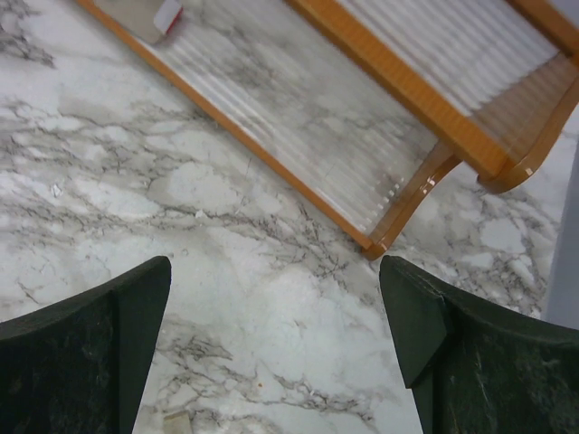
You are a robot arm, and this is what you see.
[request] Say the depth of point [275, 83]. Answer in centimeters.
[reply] 36.9 cm
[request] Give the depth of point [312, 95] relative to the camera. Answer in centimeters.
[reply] 37.6 cm
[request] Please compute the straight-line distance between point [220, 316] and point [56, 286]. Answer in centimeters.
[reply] 13.6 cm
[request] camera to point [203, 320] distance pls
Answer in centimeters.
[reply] 31.0 cm
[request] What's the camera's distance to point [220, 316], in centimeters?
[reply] 31.4 cm
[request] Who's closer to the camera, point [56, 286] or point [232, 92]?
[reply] point [56, 286]
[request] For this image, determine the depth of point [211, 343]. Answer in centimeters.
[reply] 30.8 cm
